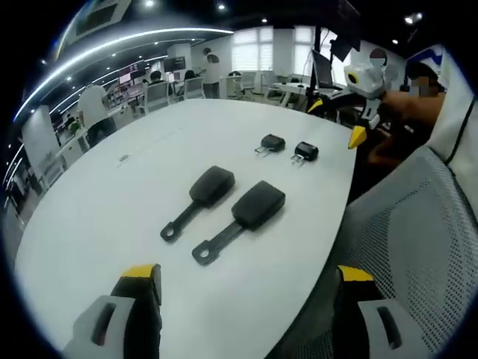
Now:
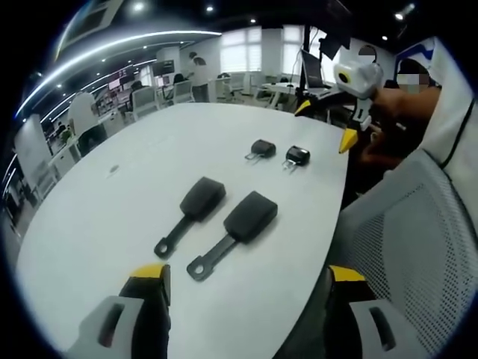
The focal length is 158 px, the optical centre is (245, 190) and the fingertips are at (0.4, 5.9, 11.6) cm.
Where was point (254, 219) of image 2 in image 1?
[262, 208]
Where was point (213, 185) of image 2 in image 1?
[223, 173]
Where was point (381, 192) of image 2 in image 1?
[387, 187]
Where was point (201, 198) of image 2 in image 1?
[210, 186]
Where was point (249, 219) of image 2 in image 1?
[257, 207]
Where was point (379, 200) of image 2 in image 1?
[386, 195]
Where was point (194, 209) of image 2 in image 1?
[203, 196]
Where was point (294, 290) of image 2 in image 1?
[299, 280]
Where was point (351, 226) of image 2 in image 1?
[357, 220]
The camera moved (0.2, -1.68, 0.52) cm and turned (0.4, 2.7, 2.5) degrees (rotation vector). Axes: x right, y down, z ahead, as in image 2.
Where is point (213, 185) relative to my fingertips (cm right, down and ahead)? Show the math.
In image 1: (223, 173)
Lens distortion: small
With the camera's turn undone = (223, 173) rotated by (-0.4, -2.7, -2.5) degrees = (215, 175)
Disparity in y = 175 - 185 = -10 px
Pixels from centre = 175 - 190 = -15 px
Depth = (focal length * move down - pixels from centre * move ahead) / disparity = (158 * (-1.68) - (-15) * 0.52) / (-10) = (-265.44 - (-7.8)) / (-10) = -257.64 / (-10) = 25.8 cm
Right of the camera = (x - centre x) * depth / focal length = (213 - 245) * 25.8 / 158 = -5.2 cm
Down from the camera = (y - centre y) * depth / focal length = (185 - 190) * 25.8 / 158 = -0.8 cm
From the fingertips = (right, down, depth) - fingertips = (-5.2, -0.8, 25.8) - (0.4, 5.9, 11.6) = (-5.6, -6.7, 14.2) cm
If I closed now, would that point be between the fingertips? no
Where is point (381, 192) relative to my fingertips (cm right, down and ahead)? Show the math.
In image 1: (387, 187)
Lens distortion: too large to triangulate
Depth ≈ 18.0 cm
Right of the camera ≈ 21.2 cm
Down from the camera ≈ 0.3 cm
From the fingertips = (right, down, depth) - fingertips = (21.2, 0.3, 18.0) - (0.4, 5.9, 11.6) = (20.8, -5.6, 6.4) cm
If I closed now, would that point be between the fingertips? no
